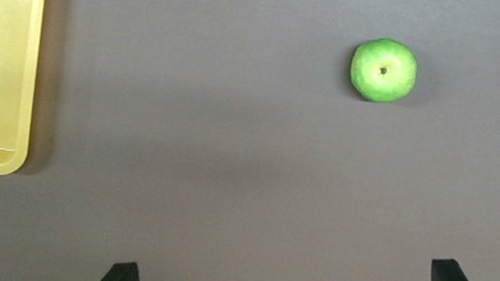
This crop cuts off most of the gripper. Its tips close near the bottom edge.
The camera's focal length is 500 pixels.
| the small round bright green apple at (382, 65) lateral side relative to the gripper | right |
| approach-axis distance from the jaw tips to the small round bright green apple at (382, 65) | 40.8 cm |
